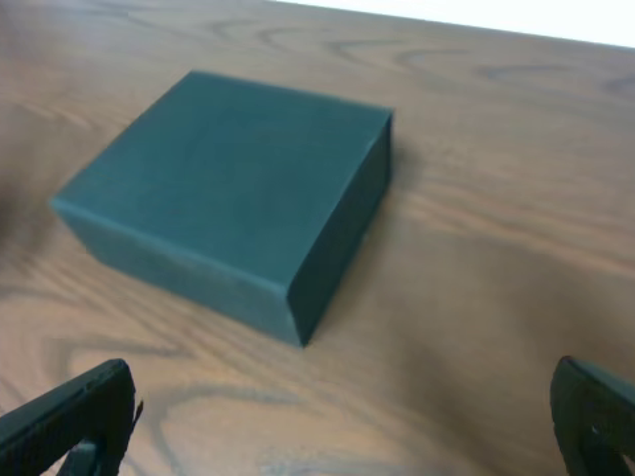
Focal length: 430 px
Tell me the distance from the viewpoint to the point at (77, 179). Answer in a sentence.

It's roughly 330 mm from the lens.

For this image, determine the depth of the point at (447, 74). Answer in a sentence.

Its depth is about 503 mm.

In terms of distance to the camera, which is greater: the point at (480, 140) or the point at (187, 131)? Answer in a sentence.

It's the point at (480, 140).

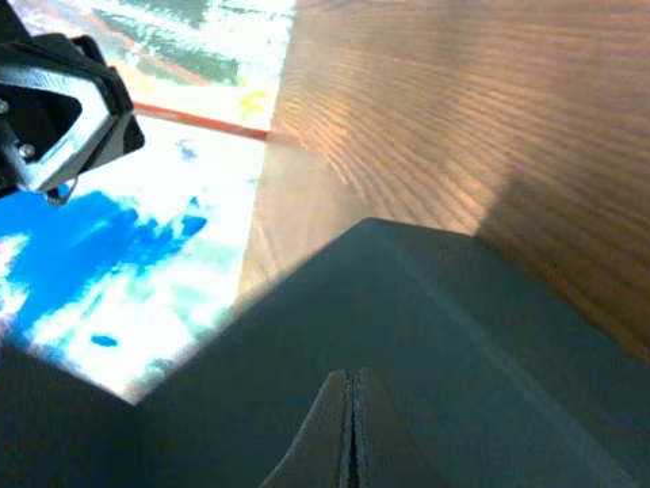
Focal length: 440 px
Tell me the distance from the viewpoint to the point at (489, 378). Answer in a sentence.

It's roughly 153 mm from the lens.

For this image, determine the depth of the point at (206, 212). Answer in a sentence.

Its depth is about 961 mm.

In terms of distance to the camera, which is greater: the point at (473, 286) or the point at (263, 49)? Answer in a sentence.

It's the point at (263, 49).

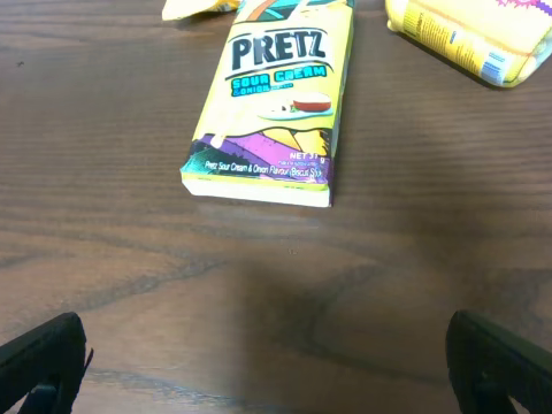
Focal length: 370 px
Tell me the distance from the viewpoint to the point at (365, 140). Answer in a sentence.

It's roughly 218 mm from the lens.

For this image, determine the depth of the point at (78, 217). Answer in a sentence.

Its depth is about 213 mm.

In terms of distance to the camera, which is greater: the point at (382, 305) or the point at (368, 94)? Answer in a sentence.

It's the point at (368, 94).

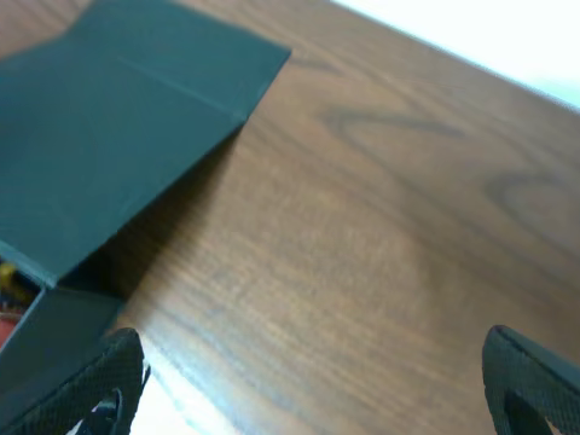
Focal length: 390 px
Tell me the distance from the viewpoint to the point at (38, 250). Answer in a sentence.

It's roughly 223 mm from the lens.

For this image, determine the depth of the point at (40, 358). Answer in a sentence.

Its depth is about 225 mm.

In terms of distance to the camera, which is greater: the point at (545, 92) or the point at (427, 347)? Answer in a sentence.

It's the point at (545, 92).

